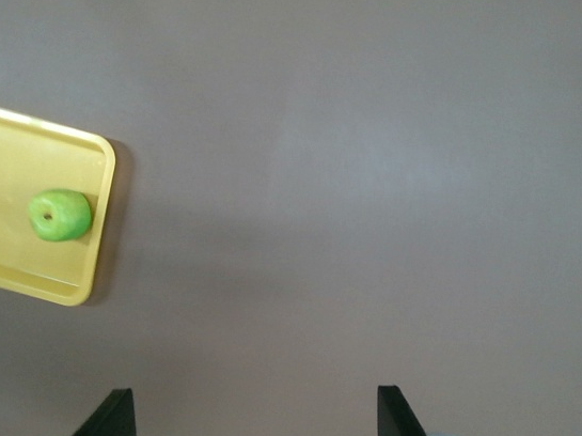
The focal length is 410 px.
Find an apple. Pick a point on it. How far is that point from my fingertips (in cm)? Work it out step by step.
Where the fingertips would meet: at (256, 394), depth ≈ 16.4 cm
Apple: at (60, 216), depth ≈ 56.3 cm
Forward = object depth - fingertip depth = 56.3 - 16.4 = 39.9 cm
Right of the fingertips ≈ -29.5 cm
Down from the fingertips ≈ -9.8 cm
Straight-line distance = sqrt(forward^2 + right^2 + down^2) = sqrt(39.9^2 + (-29.5)^2 + (-9.8)^2) = 50.6 cm
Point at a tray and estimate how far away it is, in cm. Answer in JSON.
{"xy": [3, 169], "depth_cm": 63.3}
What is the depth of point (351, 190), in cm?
60.5
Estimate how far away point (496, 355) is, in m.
0.63
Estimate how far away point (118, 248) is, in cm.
64.5
